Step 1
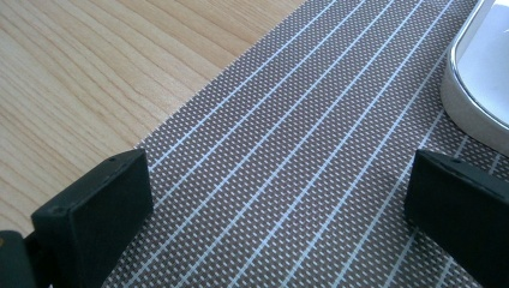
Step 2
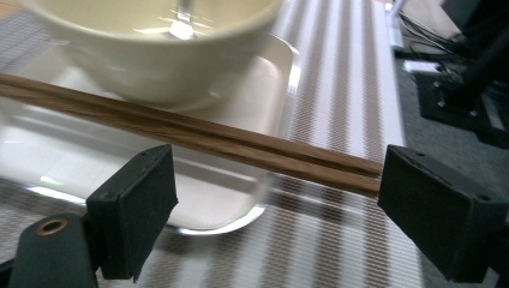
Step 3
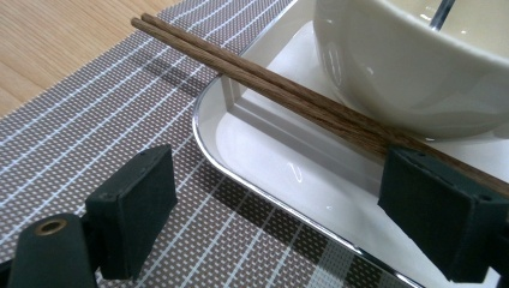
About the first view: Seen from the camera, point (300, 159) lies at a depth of 10 centimetres.
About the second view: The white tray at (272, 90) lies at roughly 18 centimetres from the camera.
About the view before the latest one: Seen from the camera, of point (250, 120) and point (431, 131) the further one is point (431, 131).
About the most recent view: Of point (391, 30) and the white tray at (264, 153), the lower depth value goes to point (391, 30).
